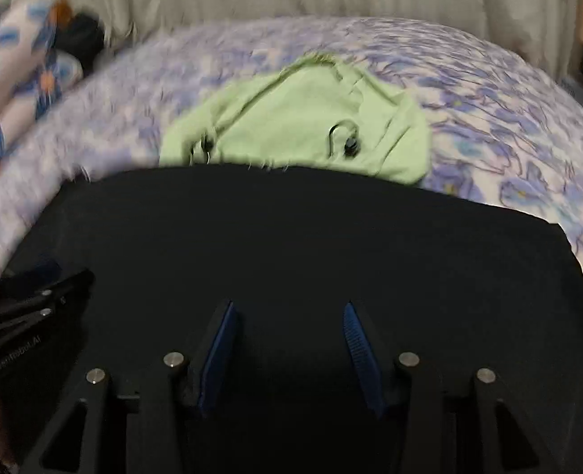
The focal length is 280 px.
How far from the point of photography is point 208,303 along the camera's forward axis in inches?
5.62

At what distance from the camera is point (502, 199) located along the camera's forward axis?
19.3 cm

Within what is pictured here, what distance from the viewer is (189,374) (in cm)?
7.1

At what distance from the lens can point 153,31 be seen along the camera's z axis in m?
0.903

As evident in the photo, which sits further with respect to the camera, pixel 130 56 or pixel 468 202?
pixel 130 56

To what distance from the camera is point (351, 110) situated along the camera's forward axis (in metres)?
0.227

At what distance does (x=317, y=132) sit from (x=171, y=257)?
0.149 m

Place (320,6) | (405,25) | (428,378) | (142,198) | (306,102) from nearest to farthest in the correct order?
(428,378) < (142,198) < (306,102) < (405,25) < (320,6)

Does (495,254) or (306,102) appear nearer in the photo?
(495,254)

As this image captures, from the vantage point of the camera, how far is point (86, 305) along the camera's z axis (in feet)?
0.463

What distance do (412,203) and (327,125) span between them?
0.099 m

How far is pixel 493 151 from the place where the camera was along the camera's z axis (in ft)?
0.751

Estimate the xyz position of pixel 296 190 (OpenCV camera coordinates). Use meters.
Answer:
(0.003, -0.032, 0.188)

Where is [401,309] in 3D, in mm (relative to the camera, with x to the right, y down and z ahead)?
(58, 38, 133)

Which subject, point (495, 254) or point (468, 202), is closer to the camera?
point (495, 254)

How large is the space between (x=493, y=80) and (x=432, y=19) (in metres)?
0.698

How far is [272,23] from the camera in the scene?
0.623 metres

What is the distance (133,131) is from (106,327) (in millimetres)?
284

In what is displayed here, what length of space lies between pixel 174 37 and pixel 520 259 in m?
1.029

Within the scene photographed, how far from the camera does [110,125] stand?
33.8 cm

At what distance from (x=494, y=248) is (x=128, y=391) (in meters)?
0.207

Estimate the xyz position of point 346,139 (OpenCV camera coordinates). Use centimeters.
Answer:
(4.3, -7.7, 20.4)

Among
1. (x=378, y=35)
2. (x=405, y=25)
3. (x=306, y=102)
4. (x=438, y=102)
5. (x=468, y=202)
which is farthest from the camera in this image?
(x=405, y=25)
